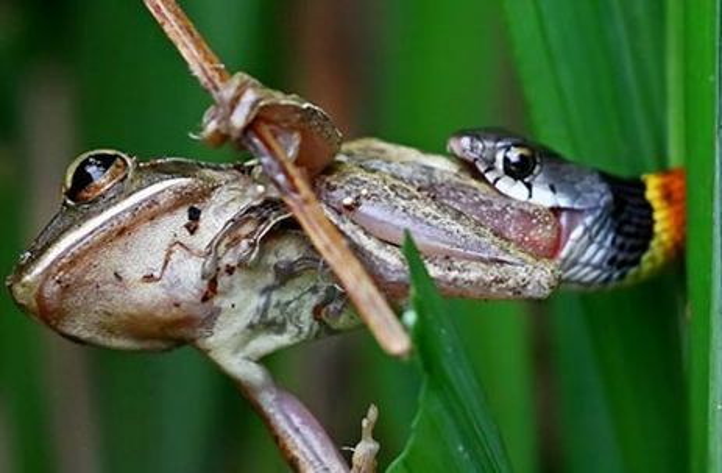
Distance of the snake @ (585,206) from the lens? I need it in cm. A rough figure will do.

24 cm from the camera.

